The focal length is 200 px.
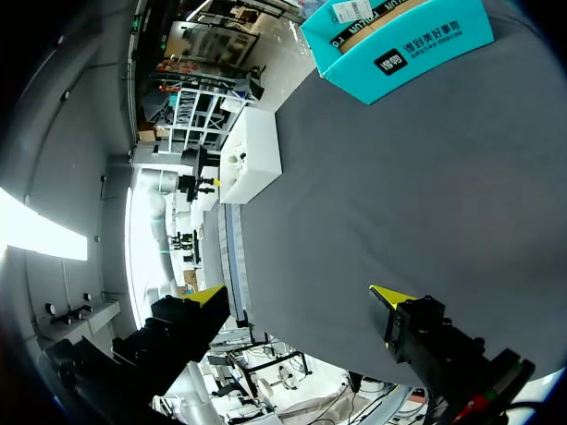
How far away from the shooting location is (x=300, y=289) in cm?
60.4

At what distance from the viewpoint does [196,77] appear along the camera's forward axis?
97.58 inches

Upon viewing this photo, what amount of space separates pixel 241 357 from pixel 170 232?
3.395m

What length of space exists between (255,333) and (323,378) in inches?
35.41

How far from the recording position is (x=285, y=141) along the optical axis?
2.291ft

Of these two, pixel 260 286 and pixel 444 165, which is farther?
pixel 260 286

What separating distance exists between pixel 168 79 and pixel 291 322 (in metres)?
3.680

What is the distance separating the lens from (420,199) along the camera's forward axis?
29.5cm

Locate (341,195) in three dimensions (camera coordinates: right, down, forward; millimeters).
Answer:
(144, -43, 468)

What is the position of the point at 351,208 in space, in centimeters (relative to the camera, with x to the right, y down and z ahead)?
(16.0, -1.0, 44.1)

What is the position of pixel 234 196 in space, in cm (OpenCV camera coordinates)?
(-22.4, -7.4, 86.6)

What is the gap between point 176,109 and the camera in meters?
2.906

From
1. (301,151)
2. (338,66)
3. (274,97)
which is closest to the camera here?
(338,66)

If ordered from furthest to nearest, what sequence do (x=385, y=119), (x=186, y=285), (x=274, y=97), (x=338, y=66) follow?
(x=186, y=285)
(x=274, y=97)
(x=385, y=119)
(x=338, y=66)

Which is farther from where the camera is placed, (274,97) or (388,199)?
(274,97)

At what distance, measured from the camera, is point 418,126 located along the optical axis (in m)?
0.286

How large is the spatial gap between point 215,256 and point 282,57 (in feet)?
9.923

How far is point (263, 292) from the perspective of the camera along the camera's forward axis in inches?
33.39

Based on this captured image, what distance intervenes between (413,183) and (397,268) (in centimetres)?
17.2

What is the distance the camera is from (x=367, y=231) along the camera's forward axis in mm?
399

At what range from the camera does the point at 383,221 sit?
36.4 cm

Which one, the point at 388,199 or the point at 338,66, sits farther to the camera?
the point at 388,199

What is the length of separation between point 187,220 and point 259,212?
3632mm
